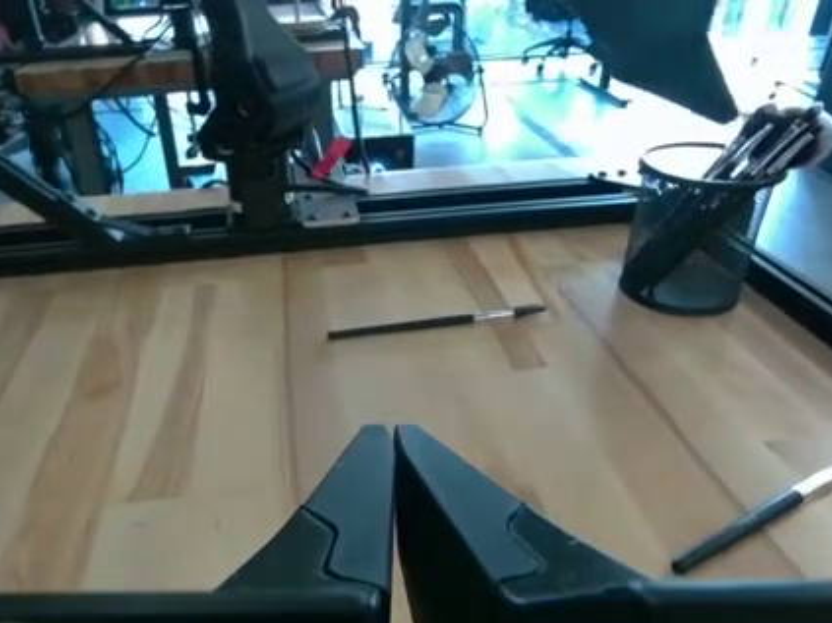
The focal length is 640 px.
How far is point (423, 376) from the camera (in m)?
0.412
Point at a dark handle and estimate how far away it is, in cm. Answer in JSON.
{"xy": [787, 502], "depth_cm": 30.6}
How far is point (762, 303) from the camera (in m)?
0.463
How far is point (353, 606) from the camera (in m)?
0.036
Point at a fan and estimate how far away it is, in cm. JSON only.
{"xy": [433, 85], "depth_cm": 349.1}
